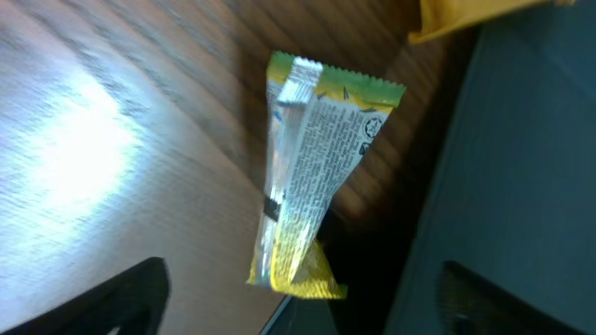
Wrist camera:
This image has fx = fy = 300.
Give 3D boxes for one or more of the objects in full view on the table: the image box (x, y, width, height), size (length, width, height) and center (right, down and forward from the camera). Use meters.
1. yellow snack wrapper: [249, 52, 156, 247], [0.107, 0.051, 0.037], [0.007, 0.009, 0.143] m

